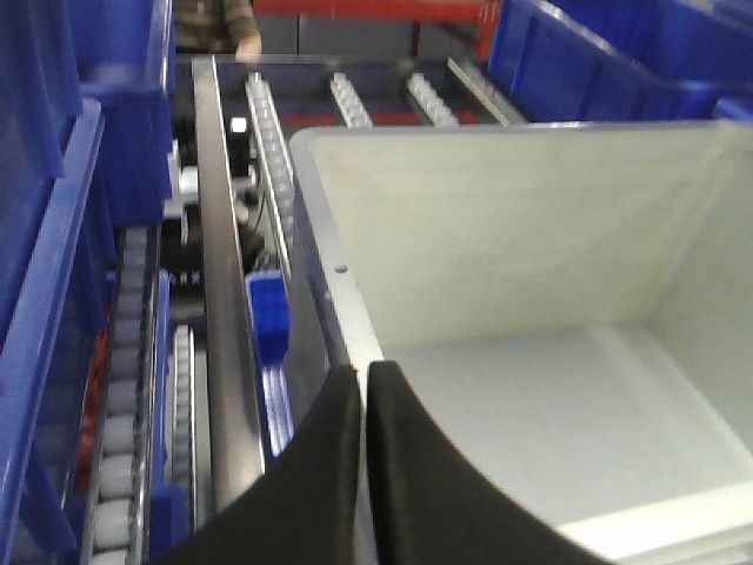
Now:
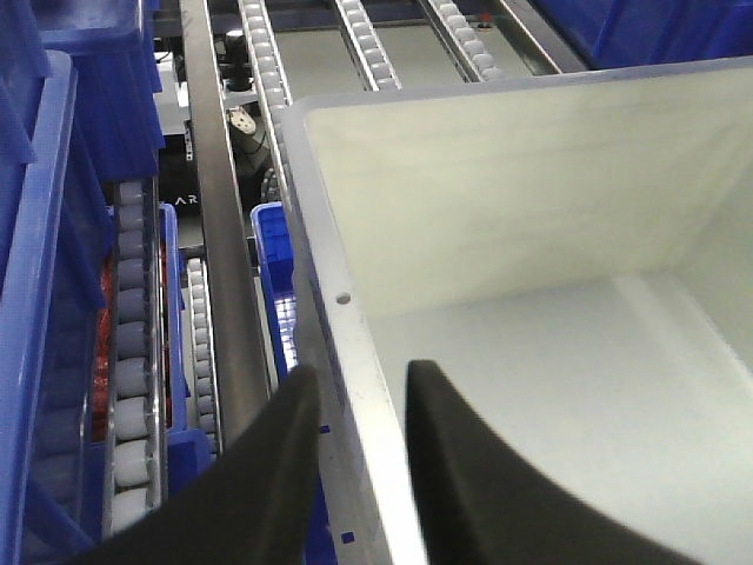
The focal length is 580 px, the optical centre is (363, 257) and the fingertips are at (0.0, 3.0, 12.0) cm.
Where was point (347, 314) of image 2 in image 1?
[344, 280]
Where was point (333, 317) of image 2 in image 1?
[332, 281]
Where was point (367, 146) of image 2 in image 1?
[363, 174]
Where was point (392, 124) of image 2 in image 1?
[386, 155]
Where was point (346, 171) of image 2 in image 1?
[344, 195]
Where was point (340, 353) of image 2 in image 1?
[338, 308]
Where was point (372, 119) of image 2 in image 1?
[369, 149]
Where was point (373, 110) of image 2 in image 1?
[370, 141]
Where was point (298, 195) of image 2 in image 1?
[303, 194]
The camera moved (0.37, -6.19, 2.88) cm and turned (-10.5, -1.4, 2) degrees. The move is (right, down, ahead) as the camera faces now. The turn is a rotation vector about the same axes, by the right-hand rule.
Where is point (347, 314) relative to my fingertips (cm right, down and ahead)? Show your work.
Same point in image 1: (344, 280)
Lens distortion: small
With the camera's turn undone = (344, 280) rotated by (10.5, 1.4, -2) degrees = (357, 174)
Parallax in y = 174 - 314 = -140 px
Pixels from centre = 174 - 257 = -83 px
Depth = (focal length * move down - pixels from centre * move ahead) / parallax = (580 * (-6.19) - (-83) * 2.88) / (-140) = (-3590.2 - (-239.04)) / (-140) = -3351.16 / (-140) = 23.9 cm
Right of the camera = (x - centre x) * depth / focal length = (347 - 363) * 23.9 / 580 = -0.7 cm
Down from the camera = (y - centre y) * depth / focal length = (314 - 257) * 23.9 / 580 = 2.3 cm
Offset = (right, down, depth) - fingertips = (-0.7, 2.3, 23.9) - (0.0, 3.0, 12.0) = (-0.7, -0.7, 11.9) cm
Between the fingers? no
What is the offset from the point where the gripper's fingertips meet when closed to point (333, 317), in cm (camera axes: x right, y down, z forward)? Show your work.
Same point in image 1: (332, 281)
Lens distortion: small
With the camera's turn undone = (332, 281) rotated by (10.5, 1.4, -2) degrees = (345, 175)
Parallax in y = 175 - 317 = -142 px
Pixels from centre = 175 - 257 = -82 px
Depth = (focal length * move down - pixels from centre * move ahead) / parallax = (580 * (-6.19) - (-82) * 2.88) / (-142) = (-3590.2 - (-236.16)) / (-142) = -3354.04 / (-142) = 23.6 cm
Right of the camera = (x - centre x) * depth / focal length = (333 - 363) * 23.6 / 580 = -1.2 cm
Down from the camera = (y - centre y) * depth / focal length = (317 - 257) * 23.6 / 580 = 2.4 cm
Offset = (right, down, depth) - fingertips = (-1.2, 2.4, 23.6) - (0.0, 3.0, 12.0) = (-1.2, -0.6, 11.6) cm
Between the fingers? no
